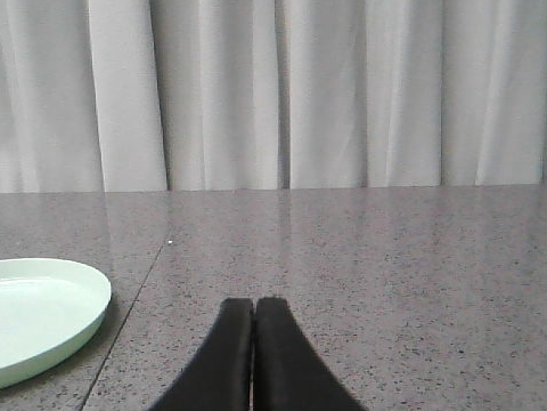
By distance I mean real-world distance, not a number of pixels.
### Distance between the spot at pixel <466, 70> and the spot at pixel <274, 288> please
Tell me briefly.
It comes to 48.3 centimeters.

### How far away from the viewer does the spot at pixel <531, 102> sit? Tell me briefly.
Roughly 78.3 centimeters from the viewpoint.

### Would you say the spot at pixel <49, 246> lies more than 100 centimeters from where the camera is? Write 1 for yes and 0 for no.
0

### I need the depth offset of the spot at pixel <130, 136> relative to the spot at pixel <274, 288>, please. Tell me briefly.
Around 29.7 centimeters deeper.

